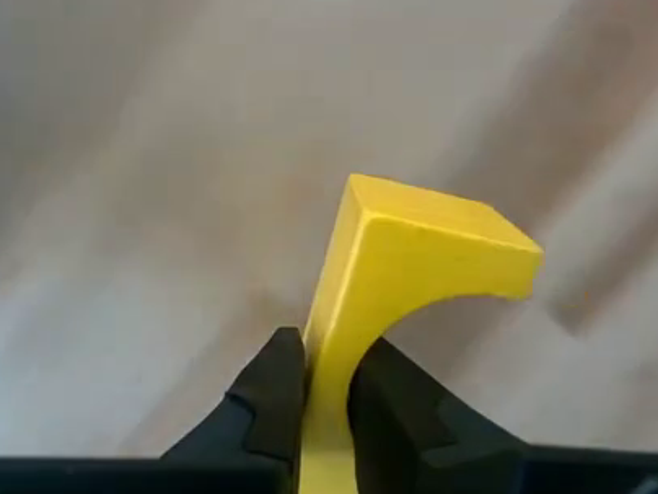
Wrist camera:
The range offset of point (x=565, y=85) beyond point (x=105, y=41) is 4cm.
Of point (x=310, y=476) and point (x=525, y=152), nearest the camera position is point (x=310, y=476).
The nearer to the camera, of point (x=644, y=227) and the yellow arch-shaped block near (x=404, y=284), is the yellow arch-shaped block near (x=404, y=284).
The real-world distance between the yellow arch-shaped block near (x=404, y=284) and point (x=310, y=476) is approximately 4cm.
